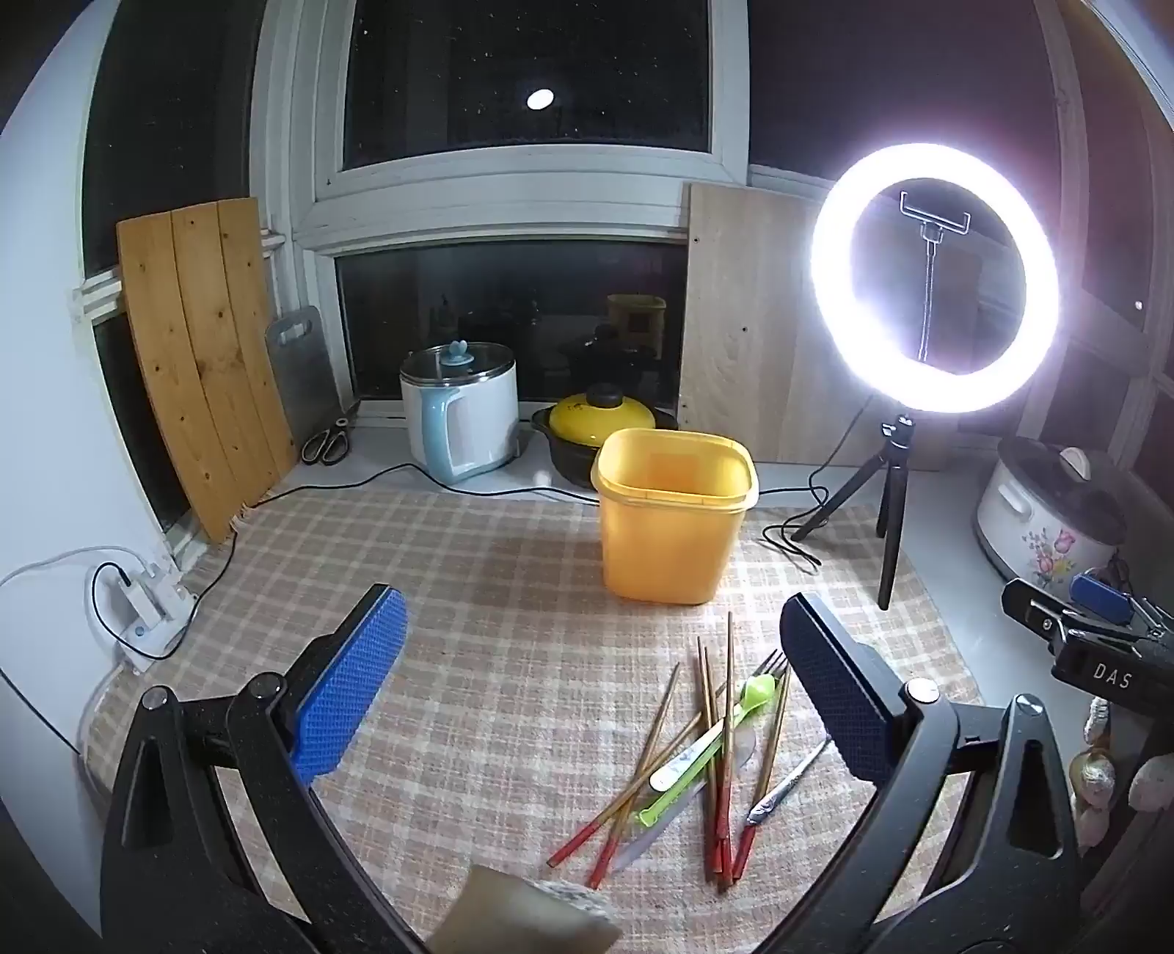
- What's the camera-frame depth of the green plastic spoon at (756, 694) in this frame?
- roughly 32.4cm
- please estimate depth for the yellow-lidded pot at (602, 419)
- roughly 57.7cm
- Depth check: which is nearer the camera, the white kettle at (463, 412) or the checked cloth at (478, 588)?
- the checked cloth
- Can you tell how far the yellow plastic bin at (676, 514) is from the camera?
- roughly 36.6cm
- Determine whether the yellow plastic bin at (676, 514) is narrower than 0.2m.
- yes
